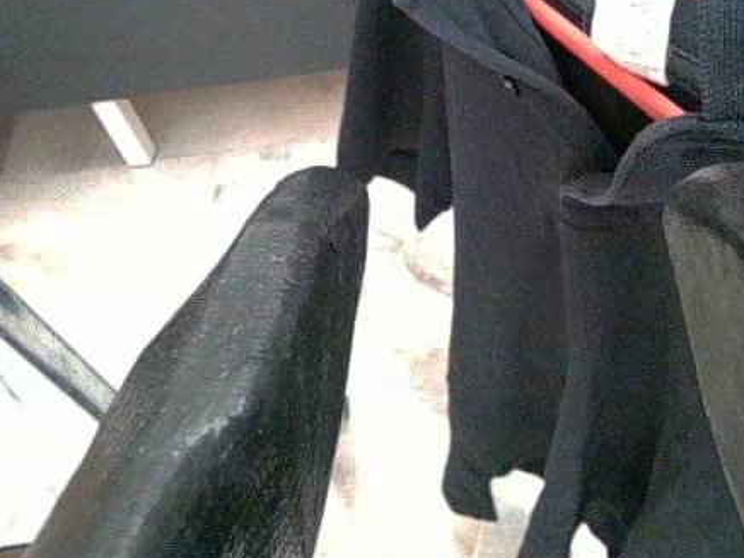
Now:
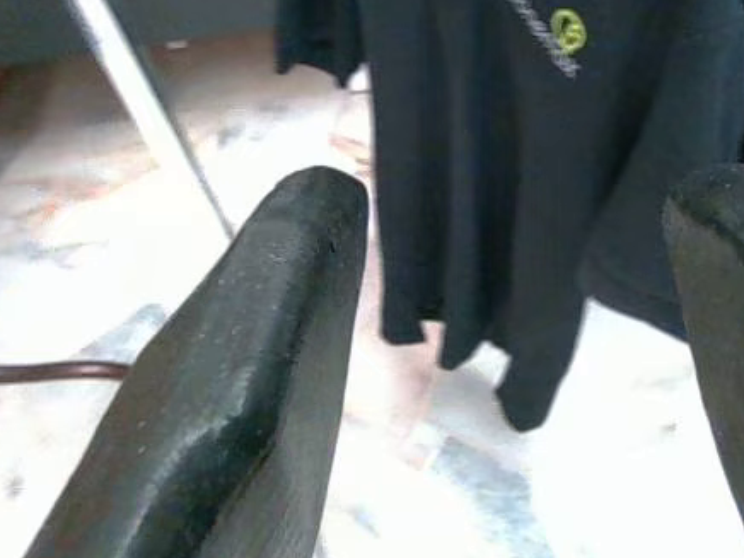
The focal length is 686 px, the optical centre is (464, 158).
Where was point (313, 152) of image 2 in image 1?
hidden
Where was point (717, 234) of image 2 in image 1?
on the gripper
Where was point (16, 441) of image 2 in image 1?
out of view
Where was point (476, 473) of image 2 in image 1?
out of view
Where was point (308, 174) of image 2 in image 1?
on the gripper
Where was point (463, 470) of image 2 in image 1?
out of view
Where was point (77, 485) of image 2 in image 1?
on the gripper
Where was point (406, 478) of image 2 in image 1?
out of view
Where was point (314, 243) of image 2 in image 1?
on the gripper
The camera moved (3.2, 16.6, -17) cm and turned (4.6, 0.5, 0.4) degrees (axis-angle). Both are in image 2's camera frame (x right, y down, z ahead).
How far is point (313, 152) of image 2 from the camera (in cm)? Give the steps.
Match in image 1: hidden, so can't triangulate
Depth ≈ 115.3 cm
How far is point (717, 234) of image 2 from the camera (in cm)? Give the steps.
Match in image 1: it moves with the camera, so can't triangulate
Depth ≈ 8.1 cm
